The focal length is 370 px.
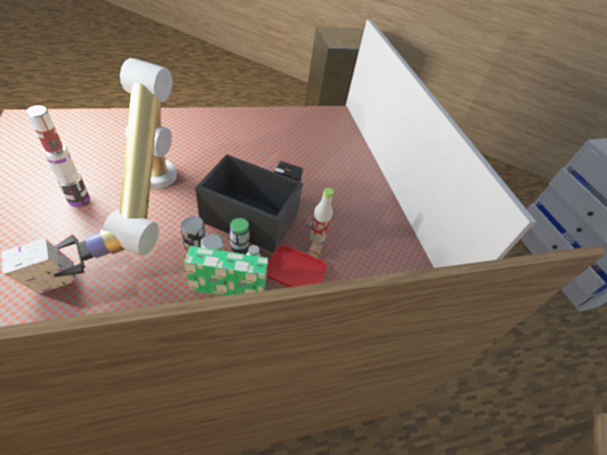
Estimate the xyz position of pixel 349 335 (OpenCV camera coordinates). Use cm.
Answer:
(9.8, 22.8, 78.5)

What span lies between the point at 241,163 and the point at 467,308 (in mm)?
863

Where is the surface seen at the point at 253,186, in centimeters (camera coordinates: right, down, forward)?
(-18.4, -15.3, 136.9)

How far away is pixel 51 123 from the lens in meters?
1.071

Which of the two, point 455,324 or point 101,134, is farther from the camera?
point 101,134

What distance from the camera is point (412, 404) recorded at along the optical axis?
1570mm

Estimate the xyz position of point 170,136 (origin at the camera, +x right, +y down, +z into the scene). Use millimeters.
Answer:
(-478, -325, 1328)

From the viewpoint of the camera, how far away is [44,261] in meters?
0.965

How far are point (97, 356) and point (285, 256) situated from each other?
0.734 meters

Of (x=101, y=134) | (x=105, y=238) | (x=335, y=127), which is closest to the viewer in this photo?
(x=105, y=238)

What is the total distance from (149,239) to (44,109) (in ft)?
1.524

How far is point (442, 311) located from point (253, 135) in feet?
3.949

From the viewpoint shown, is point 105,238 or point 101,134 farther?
point 101,134

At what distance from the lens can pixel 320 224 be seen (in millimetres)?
1257

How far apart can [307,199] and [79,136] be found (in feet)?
3.234

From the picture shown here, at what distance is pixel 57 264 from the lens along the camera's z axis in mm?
1008

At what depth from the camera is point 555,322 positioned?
82.57 inches

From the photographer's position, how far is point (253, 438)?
1362 millimetres

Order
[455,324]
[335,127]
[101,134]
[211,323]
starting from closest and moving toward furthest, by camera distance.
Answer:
[211,323] < [455,324] < [101,134] < [335,127]

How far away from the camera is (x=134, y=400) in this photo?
2.588 feet

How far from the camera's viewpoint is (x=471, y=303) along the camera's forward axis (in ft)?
2.659

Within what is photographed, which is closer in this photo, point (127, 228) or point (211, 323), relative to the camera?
point (211, 323)

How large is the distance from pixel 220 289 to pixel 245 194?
1.422ft
